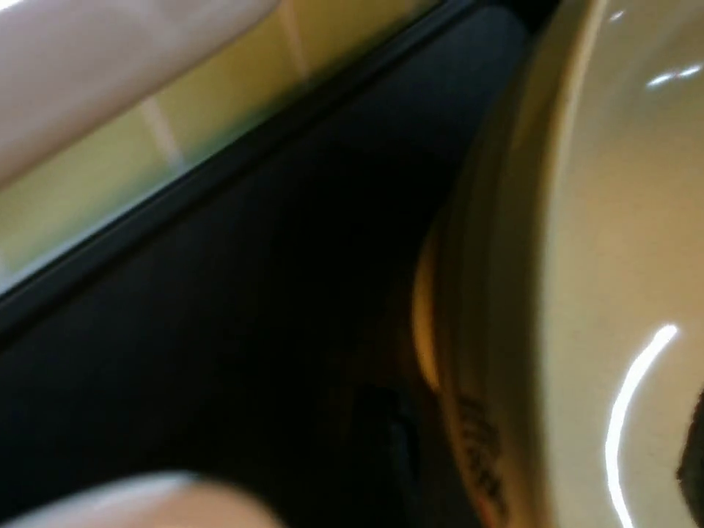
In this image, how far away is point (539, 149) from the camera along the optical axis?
0.376ft

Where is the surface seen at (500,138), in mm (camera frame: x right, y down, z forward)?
(28, -24, 127)

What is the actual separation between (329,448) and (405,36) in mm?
125

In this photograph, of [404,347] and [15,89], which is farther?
[404,347]

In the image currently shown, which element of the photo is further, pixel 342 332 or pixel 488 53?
pixel 488 53

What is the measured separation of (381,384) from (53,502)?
0.308 ft

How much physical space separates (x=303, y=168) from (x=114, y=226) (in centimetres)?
5.6

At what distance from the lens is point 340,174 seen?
186mm

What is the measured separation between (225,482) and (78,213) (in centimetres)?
7.1

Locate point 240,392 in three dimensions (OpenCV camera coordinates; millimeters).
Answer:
(-27, 32, 161)

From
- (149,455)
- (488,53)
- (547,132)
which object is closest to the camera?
(547,132)

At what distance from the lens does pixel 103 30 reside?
137 mm

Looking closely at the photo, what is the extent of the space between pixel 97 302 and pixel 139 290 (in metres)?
0.010

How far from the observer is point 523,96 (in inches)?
4.91

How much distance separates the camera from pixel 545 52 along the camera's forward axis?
12.5 cm

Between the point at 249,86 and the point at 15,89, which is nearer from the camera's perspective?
the point at 15,89

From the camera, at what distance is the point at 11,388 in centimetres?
12.4

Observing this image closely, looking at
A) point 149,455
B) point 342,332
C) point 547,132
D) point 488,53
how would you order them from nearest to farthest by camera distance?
point 547,132 → point 149,455 → point 342,332 → point 488,53

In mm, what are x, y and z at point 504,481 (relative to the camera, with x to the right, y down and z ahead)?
(28, 40, 123)

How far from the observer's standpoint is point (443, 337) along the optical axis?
141mm

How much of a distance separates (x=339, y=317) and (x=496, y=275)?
7.3 centimetres

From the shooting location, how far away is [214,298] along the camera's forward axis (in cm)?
15.7

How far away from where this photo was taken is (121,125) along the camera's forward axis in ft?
0.476
